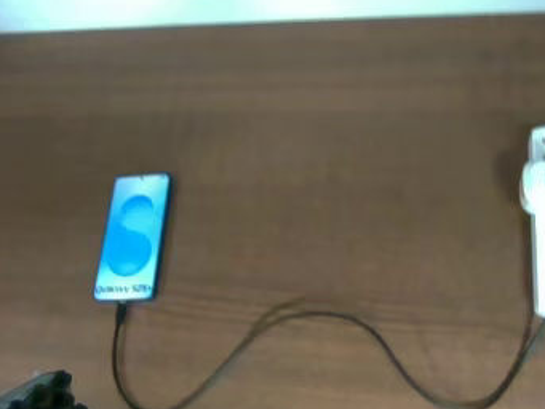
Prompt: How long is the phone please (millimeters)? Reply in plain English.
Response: It's 155 mm long.

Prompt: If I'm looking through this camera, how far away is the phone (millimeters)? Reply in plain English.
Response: Around 607 mm.

